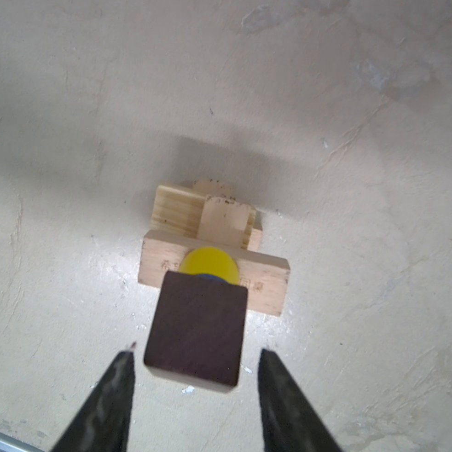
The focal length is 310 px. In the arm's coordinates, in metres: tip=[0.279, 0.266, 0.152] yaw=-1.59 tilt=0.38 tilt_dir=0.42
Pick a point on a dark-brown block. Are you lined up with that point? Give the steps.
Dark-brown block: pixel (197, 330)
Where the gripper would land: (194, 374)
Offset right in the picture: about 0.001 m
Offset up in the picture: about 0.012 m
Picture right, in the arm's axes = (cos(yaw), sin(yaw)) = (cos(-1.59), sin(-1.59)) = (-0.019, -1.000)
Picture up, in the arm's axes = (-sin(yaw), cos(yaw)) = (1.000, -0.019)
Move = offset right * picture right + offset up * picture up = 0.001 * (-0.019, -1.000) + 0.012 * (1.000, -0.019) = (0.012, -0.001) m
New position = tip + move = (0.279, 0.266) + (0.012, -0.001) = (0.291, 0.265) m
Length of the move = sqrt(0.012^2 + (-0.001)^2) = 0.012 m
Lined up (within 0.02 m)? 0.012 < 0.02, so yes
